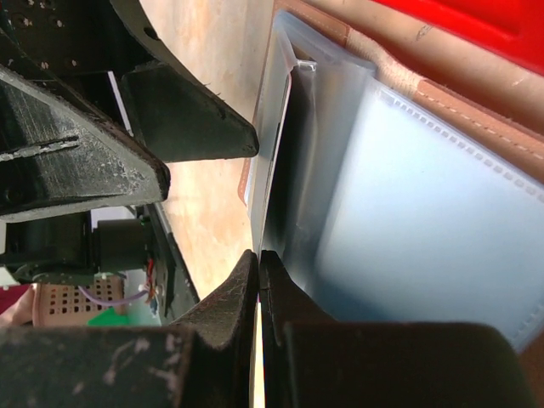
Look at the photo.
Input: From this vantage point, how far off is the spot at (113, 232)? Measure in cm. Number only.
Output: 41.8
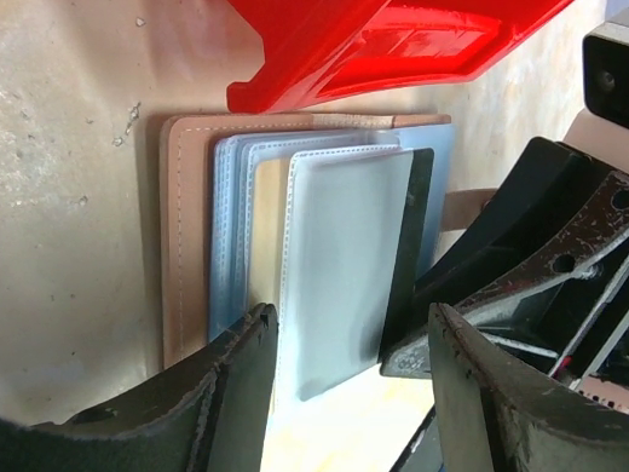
Input: From this vantage point, how far off is the spot at (64, 180)? Measure in cm. Number only.
Output: 11.1
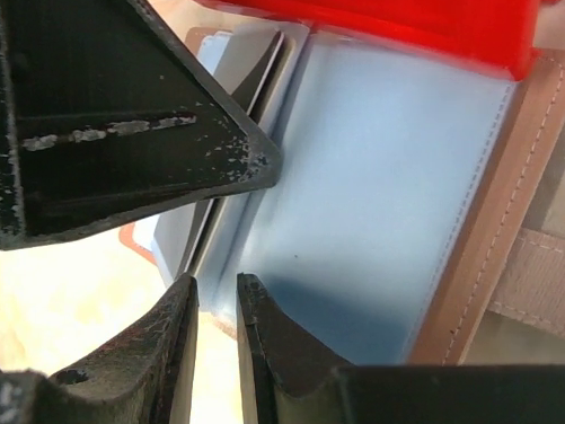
Input: From this vantage point, how far off is the spot at (500, 129)? Measure in cm. Number only.
Output: 12.5
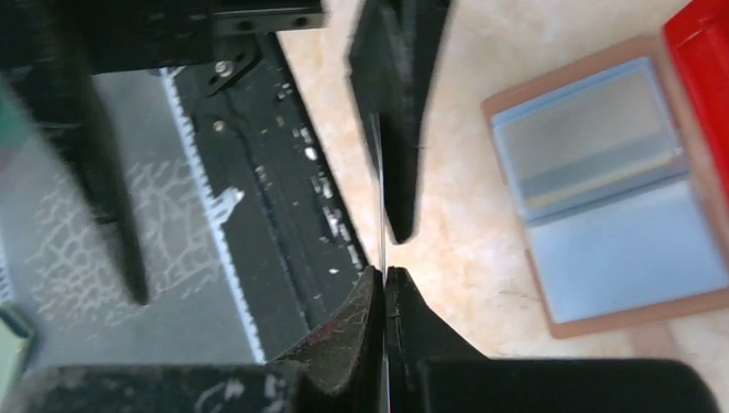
Input: From this vantage point, how far off is the spot at (653, 104)? Measure in cm. Number only.
Output: 25.9
